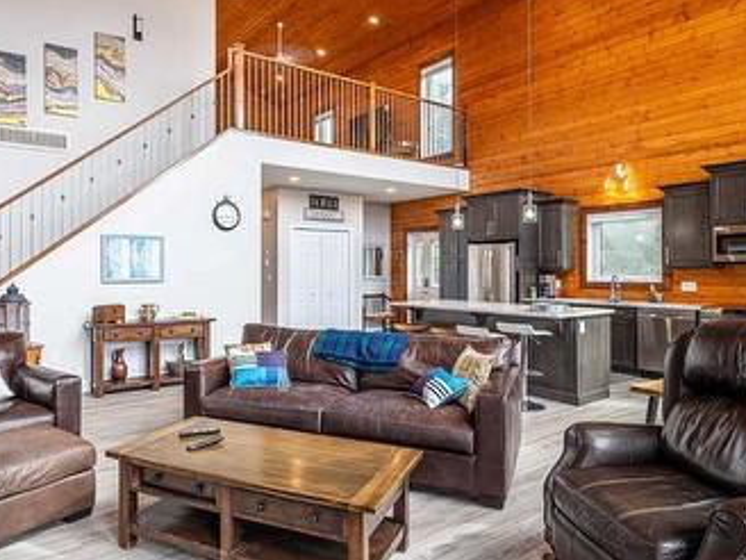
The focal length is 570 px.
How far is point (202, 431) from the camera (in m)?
2.829
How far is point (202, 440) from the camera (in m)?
2.666
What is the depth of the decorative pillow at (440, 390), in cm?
343.9
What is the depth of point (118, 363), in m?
5.908
